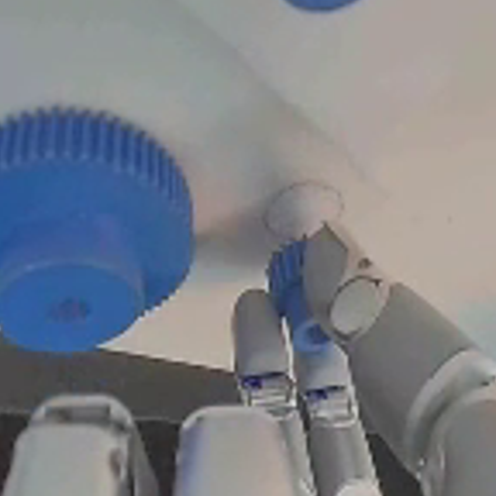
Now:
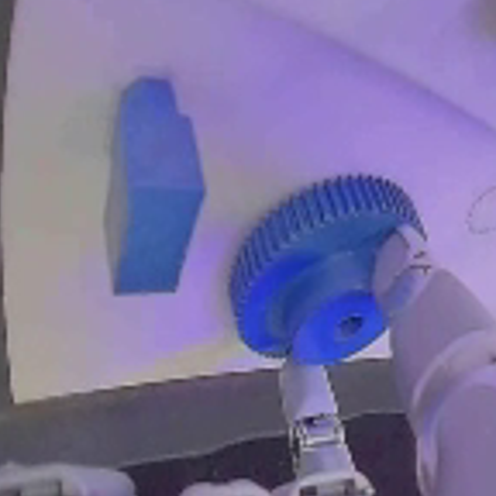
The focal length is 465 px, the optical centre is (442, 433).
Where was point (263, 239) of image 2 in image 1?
out of view
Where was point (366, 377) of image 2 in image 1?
[150, 380]
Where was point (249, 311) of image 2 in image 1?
out of view
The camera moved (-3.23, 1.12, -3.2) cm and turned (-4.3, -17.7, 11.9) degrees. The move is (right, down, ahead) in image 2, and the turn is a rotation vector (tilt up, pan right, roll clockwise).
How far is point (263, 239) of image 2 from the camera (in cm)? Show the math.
In image 1: out of view, so can't triangulate
Estimated depth ≈ 11.2 cm
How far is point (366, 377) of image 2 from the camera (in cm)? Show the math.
In image 1: (150, 380)
Lens distortion: too large to triangulate
Estimated depth ≈ 25.0 cm
